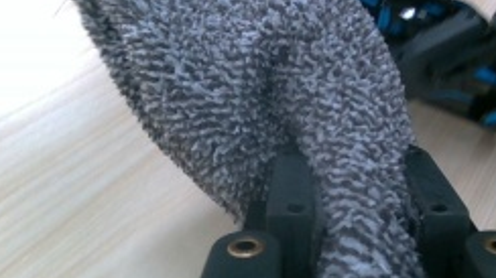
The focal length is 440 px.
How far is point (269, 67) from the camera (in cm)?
10.5
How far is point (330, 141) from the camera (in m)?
0.095
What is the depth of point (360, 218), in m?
0.083
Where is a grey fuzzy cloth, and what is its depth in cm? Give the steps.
Location: (236, 37)
Opposite edges: (207, 191), (400, 83)
Size in the image = √((400 − 207)² + (191 − 83)²) = 221 px
Actual size ≈ 5.5 cm
Depth = focal length × actual size ÷ size in the image = 440 × 5.5 ÷ 221 = 11.0 cm
